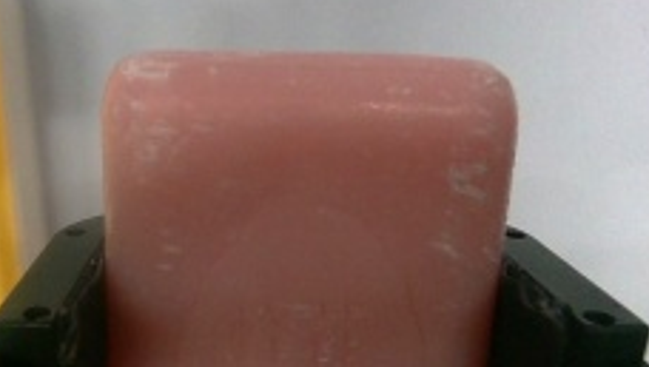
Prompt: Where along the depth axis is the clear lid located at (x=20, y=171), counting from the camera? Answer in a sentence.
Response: This image doesn't seem to have a clear lid in it.

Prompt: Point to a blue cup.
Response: I can't tell, because I don't see any blue cup.

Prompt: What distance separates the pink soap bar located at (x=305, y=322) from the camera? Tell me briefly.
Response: Close to 76 mm.

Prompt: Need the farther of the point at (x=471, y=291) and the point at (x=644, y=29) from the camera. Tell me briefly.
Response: The point at (x=644, y=29).

